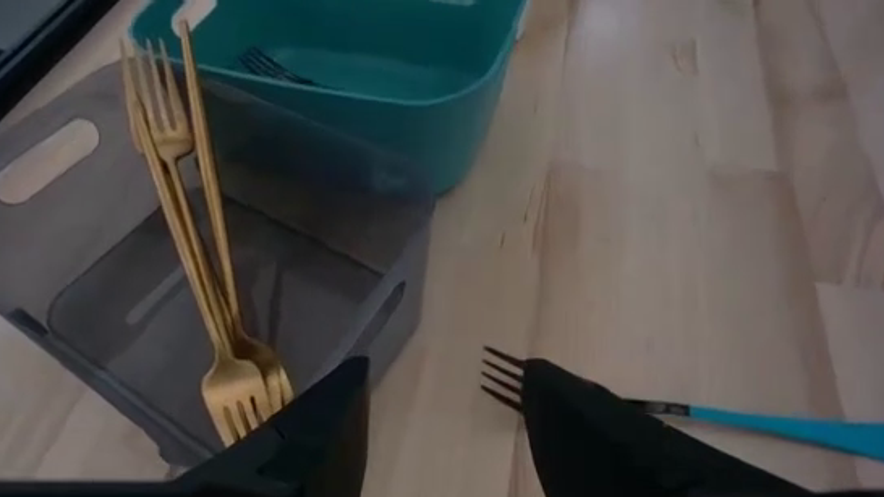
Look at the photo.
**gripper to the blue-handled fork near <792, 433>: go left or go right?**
right

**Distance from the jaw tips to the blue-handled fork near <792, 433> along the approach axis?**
8.9 centimeters

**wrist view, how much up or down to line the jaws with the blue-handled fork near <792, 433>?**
down by 7.3 centimeters

